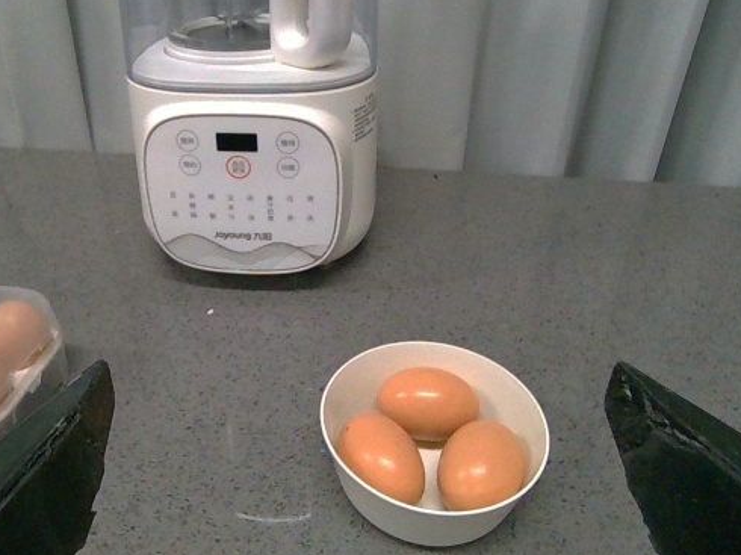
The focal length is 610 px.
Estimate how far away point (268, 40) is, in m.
0.461
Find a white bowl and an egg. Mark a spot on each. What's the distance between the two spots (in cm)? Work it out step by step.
White bowl: pixel (507, 401), depth ≈ 33.9 cm
Egg: pixel (377, 449), depth ≈ 30.8 cm
Gap across the image ≈ 7.9 cm
Depth gap = 33.9 − 30.8 = 3.1 cm
Straight-line distance = √(gap across the image² + depth gap²) = √(7.9² + 3.1²) = 8.5 cm
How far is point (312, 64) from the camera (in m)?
0.429
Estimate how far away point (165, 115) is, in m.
0.427
